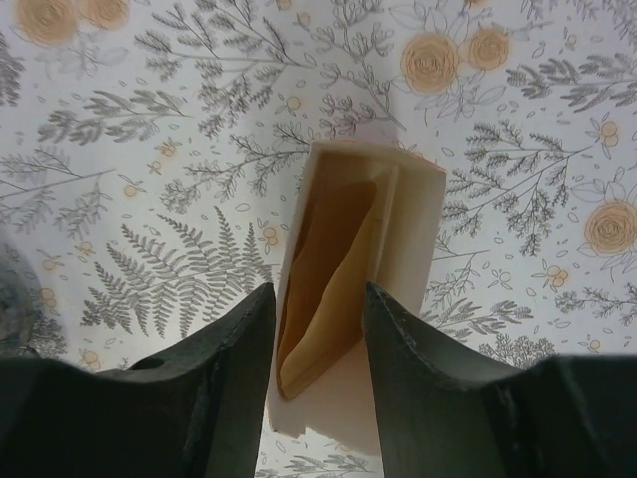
Which one is closer to the lens, pixel (170, 429) or pixel (210, 57), in this image? Answer: pixel (170, 429)
how about pixel (596, 182), is it farther than 700 millimetres from the camera
Answer yes or no. Answer: no
Estimate the camera's range to pixel (577, 104). Answer in mm. No need to be exact. Write numbers in words. Answer: two hundred seventy-one millimetres
